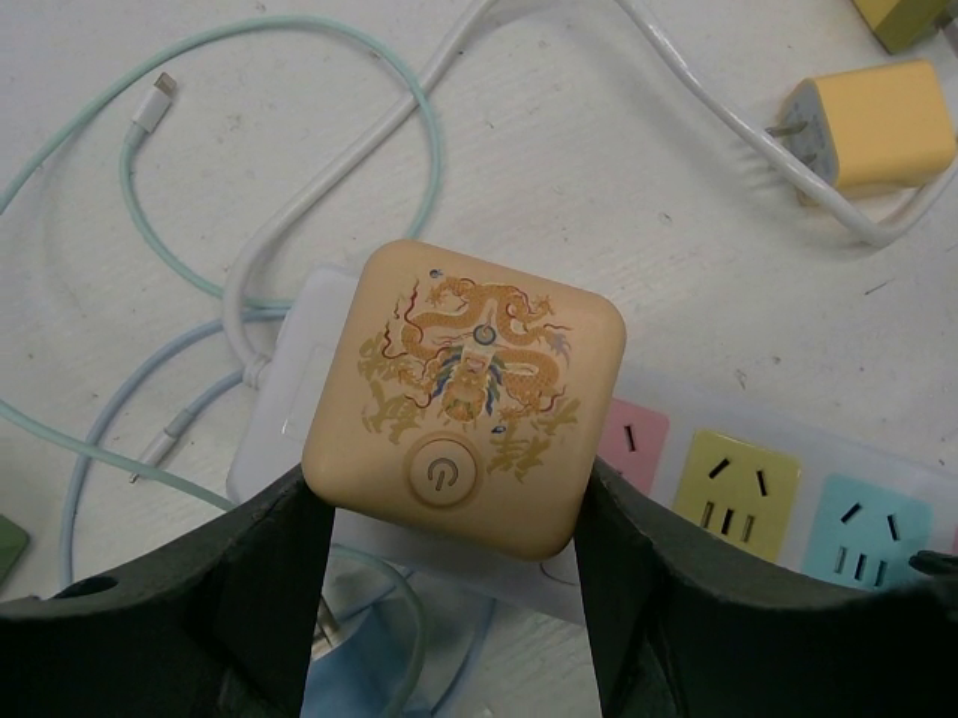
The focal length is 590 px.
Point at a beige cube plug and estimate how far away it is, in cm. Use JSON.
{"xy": [457, 427], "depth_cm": 11.1}
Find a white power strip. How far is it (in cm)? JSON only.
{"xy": [836, 509], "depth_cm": 17.0}
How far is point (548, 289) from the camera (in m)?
0.119
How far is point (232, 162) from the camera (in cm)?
21.6
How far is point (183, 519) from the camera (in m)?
0.198
